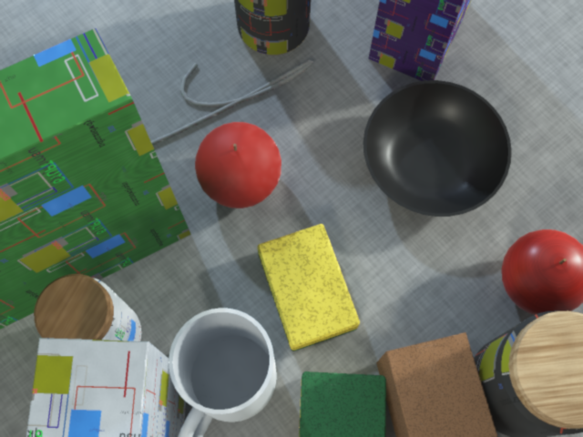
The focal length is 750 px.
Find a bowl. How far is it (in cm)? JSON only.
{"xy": [437, 148], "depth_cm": 72.5}
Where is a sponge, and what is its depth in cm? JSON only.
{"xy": [308, 287], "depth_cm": 66.0}
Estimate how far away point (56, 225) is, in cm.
54.1
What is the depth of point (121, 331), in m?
0.59
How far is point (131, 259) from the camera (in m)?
0.68
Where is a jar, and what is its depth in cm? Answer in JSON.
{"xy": [84, 311], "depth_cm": 56.1}
